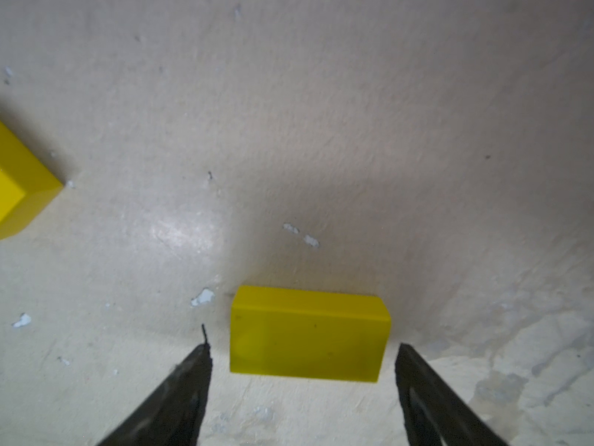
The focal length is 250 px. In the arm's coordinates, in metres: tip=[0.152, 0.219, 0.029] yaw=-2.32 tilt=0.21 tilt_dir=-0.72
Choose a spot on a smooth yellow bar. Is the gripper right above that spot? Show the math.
Smooth yellow bar: at (299, 333)
Spot straight below the gripper: (301, 357)
Gap right in the picture ≈ -0.001 m
Gap up in the picture ≈ 0.010 m
Picture right, in the arm's axes = (cos(yaw), sin(yaw)) = (cos(-2.32), sin(-2.32)) = (-0.681, -0.732)
Picture up, in the arm's axes = (-sin(yaw), cos(yaw)) = (0.732, -0.681)
Move = gap right × picture right + gap up × picture up = -0.001 × (-0.681, -0.732) + 0.010 × (0.732, -0.681) = (0.008, -0.006) m
New position = tip + move = (0.152, 0.219) + (0.008, -0.006) = (0.160, 0.213) m
Length of the move = √(0.008² + (-0.006)²) = 0.010 m
Lined up (within 0.02 m)? 0.010 < 0.02, so yes
